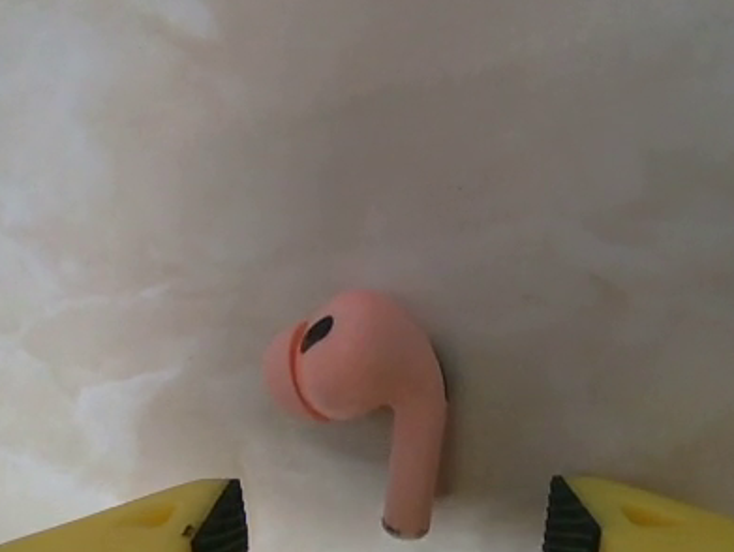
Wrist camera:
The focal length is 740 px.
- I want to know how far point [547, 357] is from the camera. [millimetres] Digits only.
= 91
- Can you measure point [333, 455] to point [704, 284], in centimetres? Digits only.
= 5.4
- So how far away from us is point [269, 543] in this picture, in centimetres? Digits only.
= 11.2
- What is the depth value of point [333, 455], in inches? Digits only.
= 4.1
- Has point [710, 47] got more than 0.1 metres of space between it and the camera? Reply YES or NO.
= NO.
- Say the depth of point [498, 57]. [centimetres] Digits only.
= 8.8
